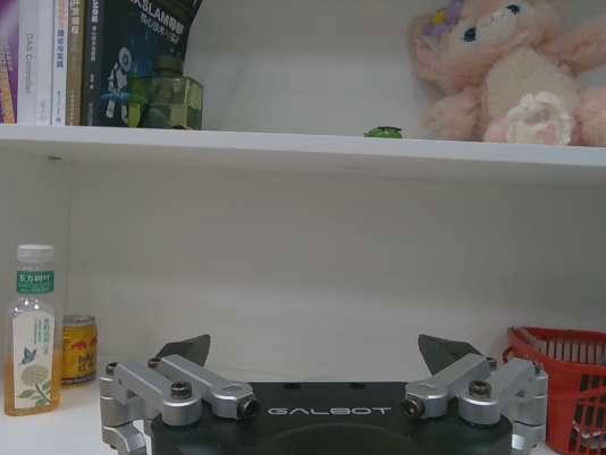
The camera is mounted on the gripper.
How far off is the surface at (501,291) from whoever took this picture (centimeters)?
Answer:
68
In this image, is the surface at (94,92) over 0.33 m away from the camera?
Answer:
Yes.
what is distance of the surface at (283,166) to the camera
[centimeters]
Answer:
61
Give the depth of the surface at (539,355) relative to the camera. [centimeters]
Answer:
53
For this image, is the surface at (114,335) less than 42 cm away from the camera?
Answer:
No.
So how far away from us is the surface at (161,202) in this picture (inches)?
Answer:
29
